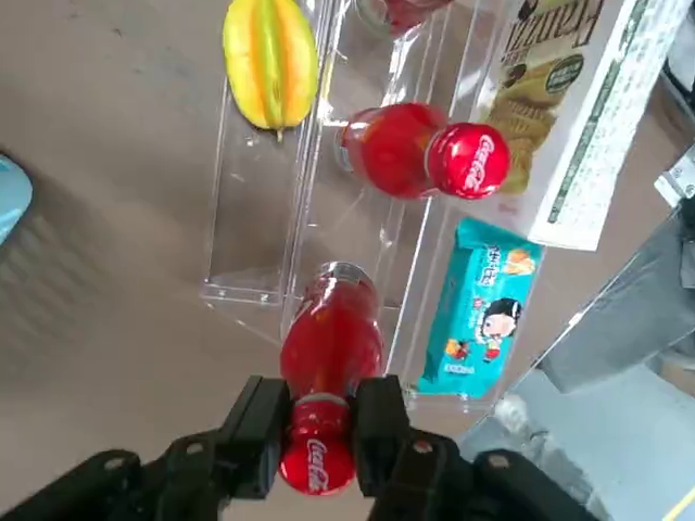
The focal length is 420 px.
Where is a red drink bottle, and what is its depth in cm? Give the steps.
Location: (402, 147)
Endpoints: (422, 196), (424, 105)
Size in pixels = √((424 − 422)² + (196 − 105)²) = 91 px
True size ≈ 4.4 cm
Depth = focal length × true size / size in pixels = 420 × 4.4 / 91 = 20.3 cm
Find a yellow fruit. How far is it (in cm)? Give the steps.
Location: (268, 46)
Endpoints: (227, 70), (316, 70)
Size in pixels = 316 − 227 = 89 px
True size ≈ 6.8 cm
Depth = focal length × true size / size in pixels = 420 × 6.8 / 89 = 32.1 cm
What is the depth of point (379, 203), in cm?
42.1
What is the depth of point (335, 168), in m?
0.40
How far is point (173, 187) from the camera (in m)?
0.38
